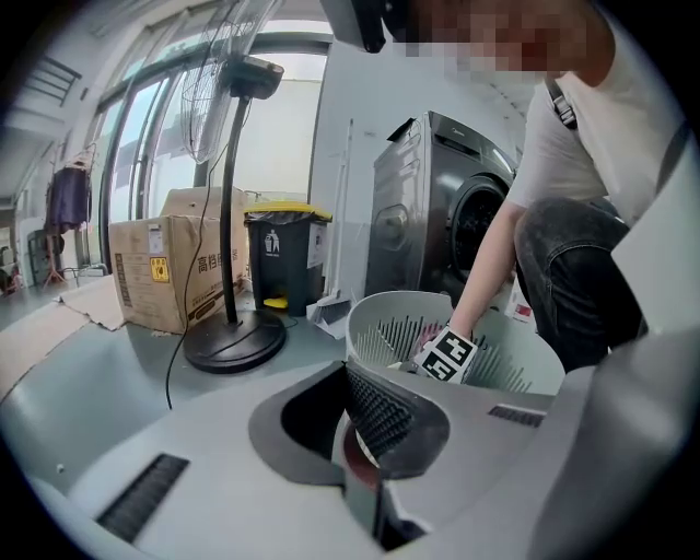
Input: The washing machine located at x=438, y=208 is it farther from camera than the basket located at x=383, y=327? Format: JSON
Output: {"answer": true}
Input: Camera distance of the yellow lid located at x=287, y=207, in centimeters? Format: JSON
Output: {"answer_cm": 61.9}
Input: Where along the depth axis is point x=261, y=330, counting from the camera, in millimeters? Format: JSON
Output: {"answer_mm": 566}
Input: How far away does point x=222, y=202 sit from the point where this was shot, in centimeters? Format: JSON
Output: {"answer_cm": 43.4}
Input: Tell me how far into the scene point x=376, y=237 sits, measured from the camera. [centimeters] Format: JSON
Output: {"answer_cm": 77.7}
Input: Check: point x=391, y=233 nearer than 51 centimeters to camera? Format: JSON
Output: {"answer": false}
